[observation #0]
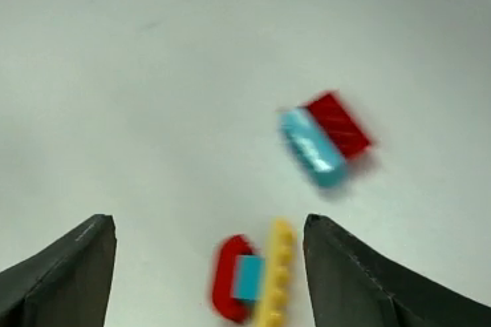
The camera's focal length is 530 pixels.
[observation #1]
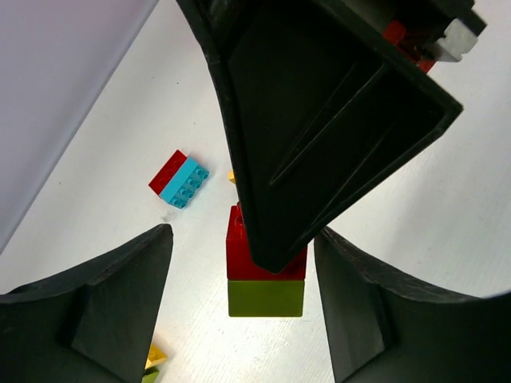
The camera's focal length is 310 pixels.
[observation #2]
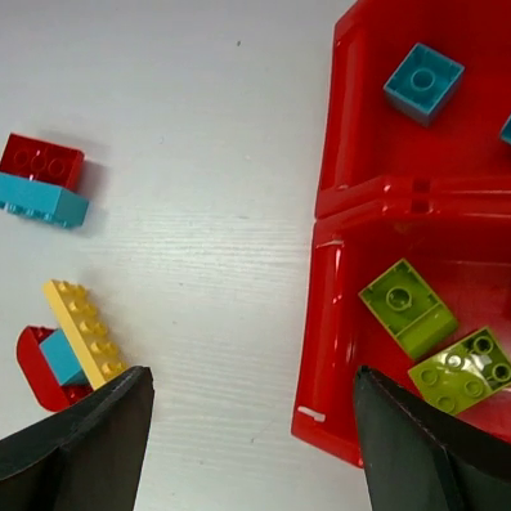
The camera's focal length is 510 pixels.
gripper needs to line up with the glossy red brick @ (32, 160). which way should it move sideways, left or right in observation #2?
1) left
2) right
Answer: 1
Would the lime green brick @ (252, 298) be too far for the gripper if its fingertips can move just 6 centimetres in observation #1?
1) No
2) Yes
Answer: 1
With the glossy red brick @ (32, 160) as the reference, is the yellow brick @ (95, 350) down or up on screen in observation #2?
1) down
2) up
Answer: 1
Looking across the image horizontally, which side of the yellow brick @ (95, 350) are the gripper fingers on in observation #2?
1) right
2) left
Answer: 1
